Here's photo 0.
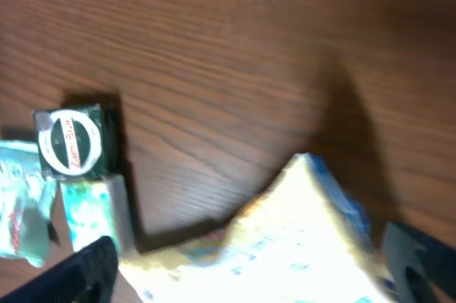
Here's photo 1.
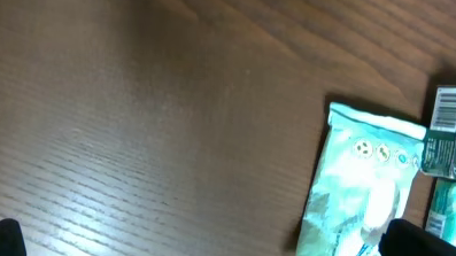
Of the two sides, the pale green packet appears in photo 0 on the left.
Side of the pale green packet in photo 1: right.
